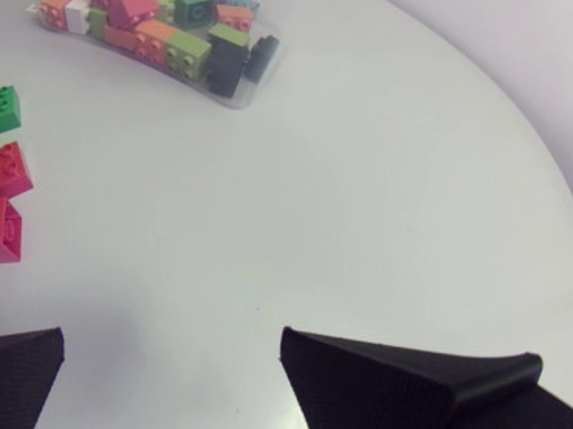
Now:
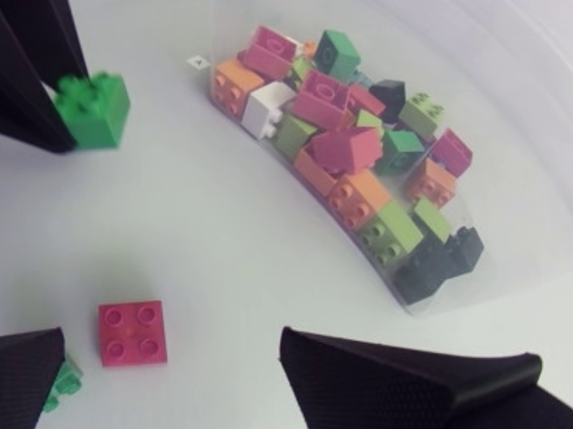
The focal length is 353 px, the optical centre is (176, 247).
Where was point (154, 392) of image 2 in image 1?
[30, 209]
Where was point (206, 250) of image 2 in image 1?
[52, 111]
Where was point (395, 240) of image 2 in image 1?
[186, 53]
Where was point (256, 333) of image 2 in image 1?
[97, 149]
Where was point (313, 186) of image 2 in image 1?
[125, 49]
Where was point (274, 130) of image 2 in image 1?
[89, 24]
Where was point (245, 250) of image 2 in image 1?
[80, 102]
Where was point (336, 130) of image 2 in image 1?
[115, 0]
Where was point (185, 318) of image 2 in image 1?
[43, 155]
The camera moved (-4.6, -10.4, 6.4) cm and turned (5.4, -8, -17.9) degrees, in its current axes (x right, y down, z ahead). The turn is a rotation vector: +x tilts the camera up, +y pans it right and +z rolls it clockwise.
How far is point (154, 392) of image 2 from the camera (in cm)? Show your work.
In image 1: (30, 209)
Lens distortion: too large to triangulate
Estimated depth ≈ 17.2 cm
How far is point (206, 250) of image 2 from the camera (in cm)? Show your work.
In image 1: (52, 111)
Lens distortion: too large to triangulate
Estimated depth ≈ 20.7 cm
